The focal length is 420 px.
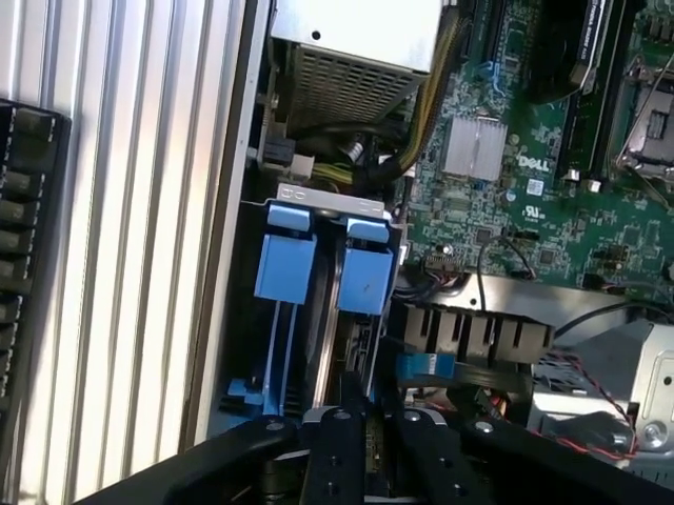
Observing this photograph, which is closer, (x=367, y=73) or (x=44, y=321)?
(x=367, y=73)

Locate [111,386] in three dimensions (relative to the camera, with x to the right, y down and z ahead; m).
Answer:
(-0.179, 0.103, 0.326)

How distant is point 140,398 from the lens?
1.087 ft

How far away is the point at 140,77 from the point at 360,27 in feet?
0.716

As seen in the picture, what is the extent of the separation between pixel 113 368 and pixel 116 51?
240 mm

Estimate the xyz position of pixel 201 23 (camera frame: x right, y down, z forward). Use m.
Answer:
(-0.100, -0.174, 0.305)

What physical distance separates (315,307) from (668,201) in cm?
33.5

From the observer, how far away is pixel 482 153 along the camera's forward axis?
12.23 inches

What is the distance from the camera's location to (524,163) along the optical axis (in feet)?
1.069

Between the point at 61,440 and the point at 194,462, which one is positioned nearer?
the point at 194,462

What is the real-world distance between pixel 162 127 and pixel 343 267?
0.217m

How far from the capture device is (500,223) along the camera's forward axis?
1.079 feet

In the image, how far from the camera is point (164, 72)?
1.001ft

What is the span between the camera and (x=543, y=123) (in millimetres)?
325

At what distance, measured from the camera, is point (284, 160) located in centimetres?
18.2

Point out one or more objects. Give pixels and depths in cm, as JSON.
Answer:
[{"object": "green motherboard", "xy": [548, 210], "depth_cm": 33.3}, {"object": "disk", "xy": [361, 289], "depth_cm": 17.5}]

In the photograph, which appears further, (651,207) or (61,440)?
(651,207)

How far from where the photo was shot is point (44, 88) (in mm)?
293
